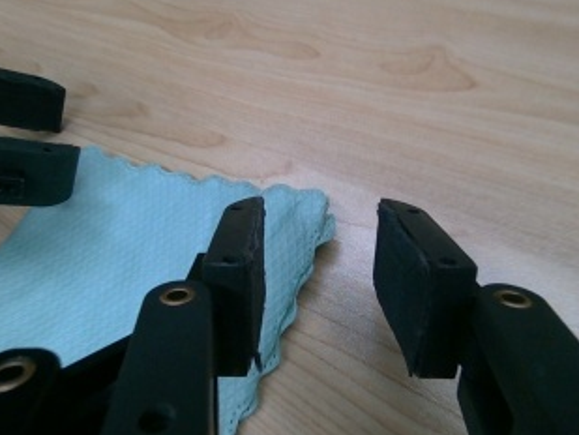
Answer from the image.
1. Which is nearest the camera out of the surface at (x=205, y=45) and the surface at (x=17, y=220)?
surface at (x=17, y=220)
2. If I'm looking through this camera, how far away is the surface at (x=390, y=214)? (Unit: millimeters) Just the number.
89
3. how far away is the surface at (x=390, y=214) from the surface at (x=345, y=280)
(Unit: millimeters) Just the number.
45
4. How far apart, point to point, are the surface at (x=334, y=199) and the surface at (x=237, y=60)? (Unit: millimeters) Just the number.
92
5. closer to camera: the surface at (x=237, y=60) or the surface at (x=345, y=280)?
surface at (x=345, y=280)
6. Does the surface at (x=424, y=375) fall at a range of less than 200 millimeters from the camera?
yep
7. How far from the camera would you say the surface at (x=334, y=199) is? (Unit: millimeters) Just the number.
144
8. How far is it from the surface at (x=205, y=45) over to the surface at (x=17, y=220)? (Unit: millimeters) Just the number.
118
